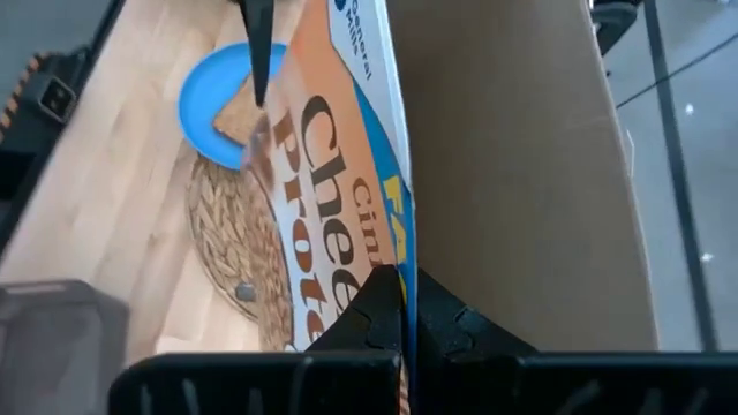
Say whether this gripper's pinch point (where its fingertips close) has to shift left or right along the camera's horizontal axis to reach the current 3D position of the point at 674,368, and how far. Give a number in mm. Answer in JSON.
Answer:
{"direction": "right", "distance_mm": 19}

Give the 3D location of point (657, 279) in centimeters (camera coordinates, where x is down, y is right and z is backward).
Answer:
(28.3, 118.1, -150.3)

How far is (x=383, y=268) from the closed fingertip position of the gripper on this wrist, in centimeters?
1.1

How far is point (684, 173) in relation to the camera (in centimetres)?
169.4

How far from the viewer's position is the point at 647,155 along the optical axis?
66.97 inches

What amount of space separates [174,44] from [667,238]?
1899 millimetres

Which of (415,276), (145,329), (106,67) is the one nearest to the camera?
(415,276)

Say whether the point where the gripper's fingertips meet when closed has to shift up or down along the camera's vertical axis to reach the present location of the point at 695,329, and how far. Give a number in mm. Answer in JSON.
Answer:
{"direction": "down", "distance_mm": 448}

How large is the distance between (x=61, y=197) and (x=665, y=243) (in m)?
1.981

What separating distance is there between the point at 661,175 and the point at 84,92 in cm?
207.3

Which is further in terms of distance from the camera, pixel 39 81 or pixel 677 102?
pixel 677 102

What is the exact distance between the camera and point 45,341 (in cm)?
38.5

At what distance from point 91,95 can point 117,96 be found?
0.032 meters

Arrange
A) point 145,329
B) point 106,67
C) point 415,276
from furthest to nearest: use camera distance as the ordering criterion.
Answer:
point 106,67 → point 145,329 → point 415,276

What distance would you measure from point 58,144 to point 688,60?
8.628 ft

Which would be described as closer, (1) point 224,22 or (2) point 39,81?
(2) point 39,81

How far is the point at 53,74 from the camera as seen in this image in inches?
18.76

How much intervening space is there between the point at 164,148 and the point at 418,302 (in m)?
0.503

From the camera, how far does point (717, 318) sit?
4.857 ft

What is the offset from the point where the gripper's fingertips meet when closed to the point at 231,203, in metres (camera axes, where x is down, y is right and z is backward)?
(-0.026, -0.179, -0.357)

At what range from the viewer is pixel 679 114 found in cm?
180.7

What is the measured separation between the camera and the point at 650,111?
178.9 cm

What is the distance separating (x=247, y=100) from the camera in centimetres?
49.4

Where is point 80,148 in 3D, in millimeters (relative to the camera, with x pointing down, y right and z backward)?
(-79, -365, -474)

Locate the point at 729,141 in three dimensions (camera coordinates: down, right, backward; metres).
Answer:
(-0.330, 1.745, -1.787)

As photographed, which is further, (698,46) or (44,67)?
(698,46)

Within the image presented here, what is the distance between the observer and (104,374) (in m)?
0.380
